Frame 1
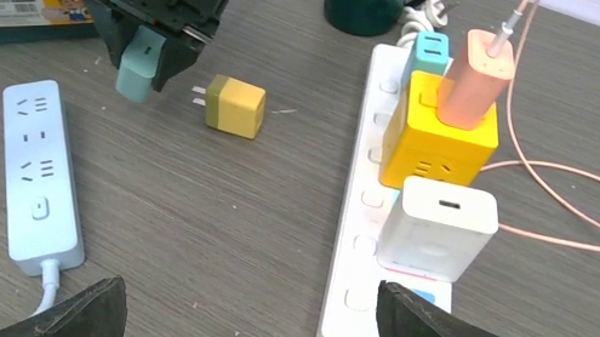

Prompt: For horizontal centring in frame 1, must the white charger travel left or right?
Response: left

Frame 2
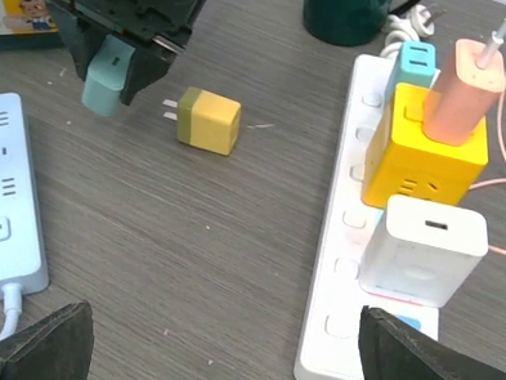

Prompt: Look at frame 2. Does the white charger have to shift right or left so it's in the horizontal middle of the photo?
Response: left

